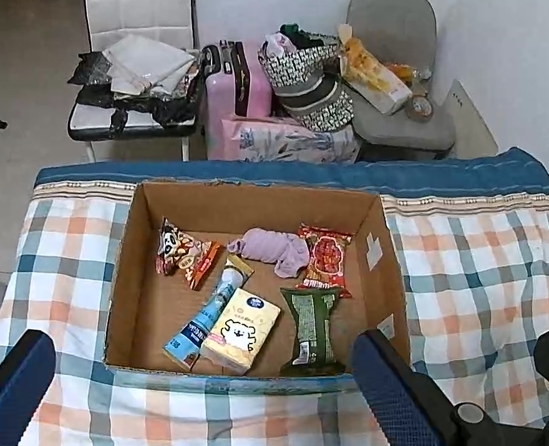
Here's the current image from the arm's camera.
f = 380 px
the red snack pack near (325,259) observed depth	534 mm.
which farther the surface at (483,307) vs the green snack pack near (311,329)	The surface at (483,307).
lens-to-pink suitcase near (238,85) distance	1196 mm.
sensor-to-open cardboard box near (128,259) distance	439 mm.
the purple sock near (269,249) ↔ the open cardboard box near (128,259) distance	190 mm.
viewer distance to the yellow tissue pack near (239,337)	434 mm.
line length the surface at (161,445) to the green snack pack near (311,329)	226 mm.
